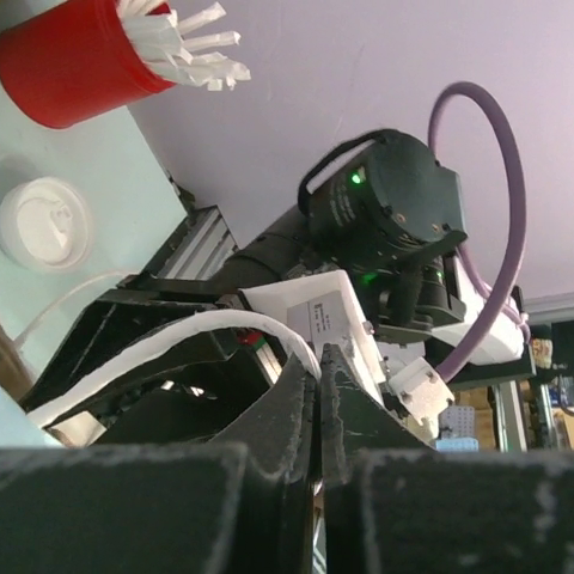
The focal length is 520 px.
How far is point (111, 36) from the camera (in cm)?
45.7
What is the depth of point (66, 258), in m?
0.515
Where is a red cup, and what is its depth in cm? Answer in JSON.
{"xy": [73, 72], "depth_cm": 48.5}
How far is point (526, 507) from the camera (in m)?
0.031
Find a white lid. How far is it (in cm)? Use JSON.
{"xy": [44, 220], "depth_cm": 49.6}
